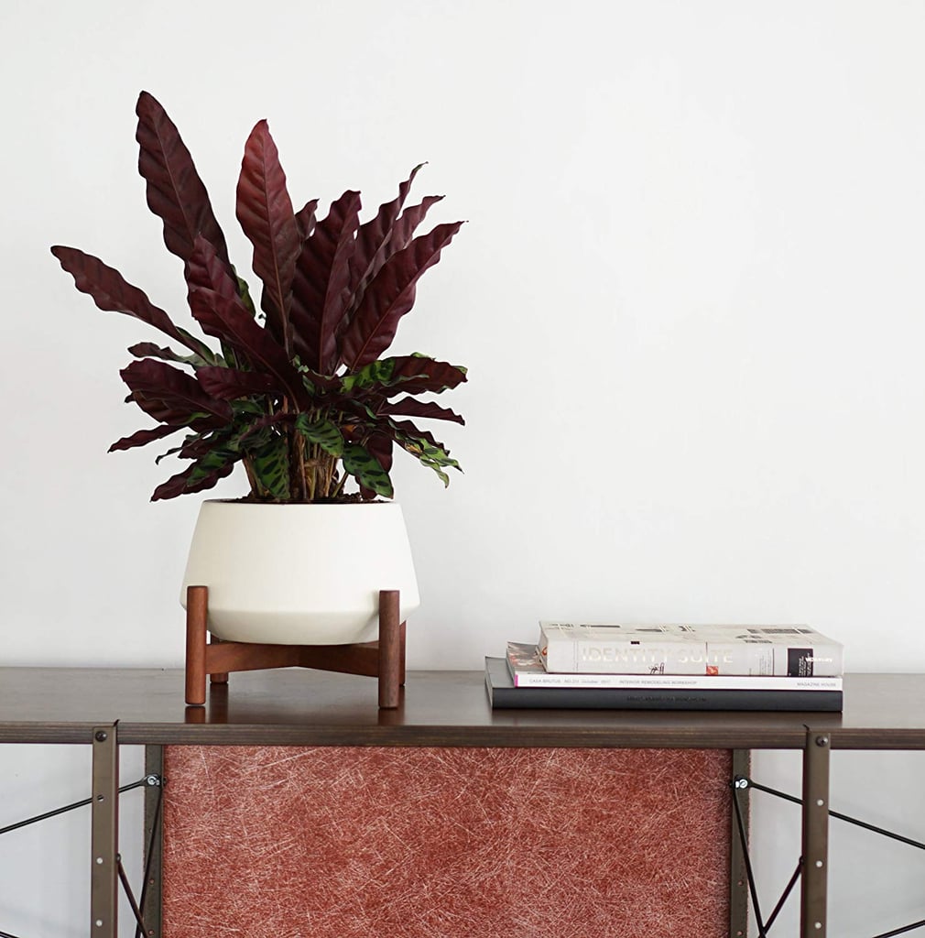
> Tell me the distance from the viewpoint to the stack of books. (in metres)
1.29 m
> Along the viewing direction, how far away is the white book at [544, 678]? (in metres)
1.29 m
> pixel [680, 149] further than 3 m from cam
no
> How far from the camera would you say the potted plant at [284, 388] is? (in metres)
1.27 m
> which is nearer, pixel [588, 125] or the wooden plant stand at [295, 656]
the wooden plant stand at [295, 656]
